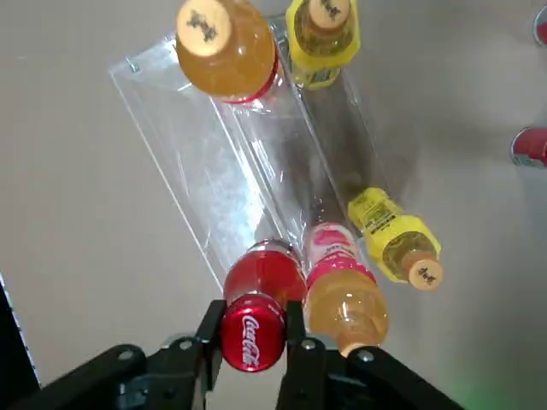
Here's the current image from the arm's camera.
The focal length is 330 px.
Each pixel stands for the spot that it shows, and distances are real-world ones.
distance from the spot at x=207, y=156 to the spot at x=313, y=34 is roughly 27.1 cm
The spot at x=520, y=74 lies at roughly 42.9 cm from the camera.
Of the spot at x=313, y=34 and the spot at x=201, y=227, the one in front from the camera's view is the spot at x=313, y=34.
The distance from the camera to the spot at x=524, y=223 is 47.7 cm.
From where the picture was taken, the spot at x=532, y=187 is about 46.4 cm away.
The spot at x=490, y=111 lies at roughly 44.3 cm from the camera.
The camera depth at the spot at x=207, y=156 is 48.1 cm.
In the real scene, the spot at x=201, y=227 and the spot at x=524, y=223 are separated by 47.8 cm, point to point.
